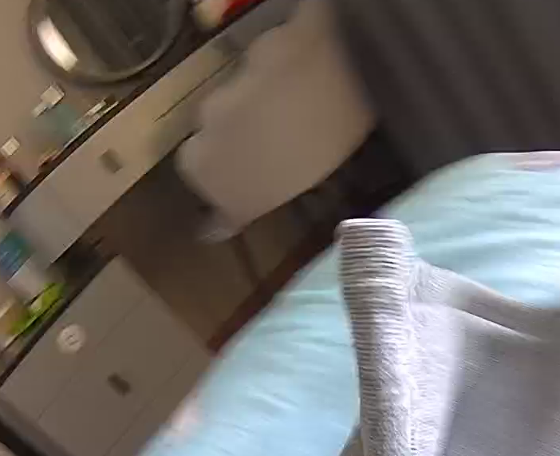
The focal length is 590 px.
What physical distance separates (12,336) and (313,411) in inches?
49.61

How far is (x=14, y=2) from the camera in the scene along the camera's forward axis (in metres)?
1.468

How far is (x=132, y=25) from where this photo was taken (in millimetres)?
1581

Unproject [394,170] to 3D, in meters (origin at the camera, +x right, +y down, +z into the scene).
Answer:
(0.291, -0.153, 1.536)

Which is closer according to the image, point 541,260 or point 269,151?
point 541,260

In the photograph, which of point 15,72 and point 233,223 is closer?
point 233,223

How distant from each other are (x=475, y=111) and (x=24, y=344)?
1.105 metres

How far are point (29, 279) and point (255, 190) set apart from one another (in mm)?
655

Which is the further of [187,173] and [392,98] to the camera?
[392,98]

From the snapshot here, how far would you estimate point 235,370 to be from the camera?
0.426 meters

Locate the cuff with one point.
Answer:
(385,335)

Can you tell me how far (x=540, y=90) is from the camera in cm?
107.1

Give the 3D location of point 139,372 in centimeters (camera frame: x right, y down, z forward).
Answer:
(-30.9, 29.5, 124.0)

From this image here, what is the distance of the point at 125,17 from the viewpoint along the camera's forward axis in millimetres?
1574

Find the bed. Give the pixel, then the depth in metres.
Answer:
[246,382], 0.397 metres

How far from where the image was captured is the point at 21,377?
113.7cm

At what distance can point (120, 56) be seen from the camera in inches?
61.67

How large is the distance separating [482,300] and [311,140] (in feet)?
3.009

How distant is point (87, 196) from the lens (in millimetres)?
1216
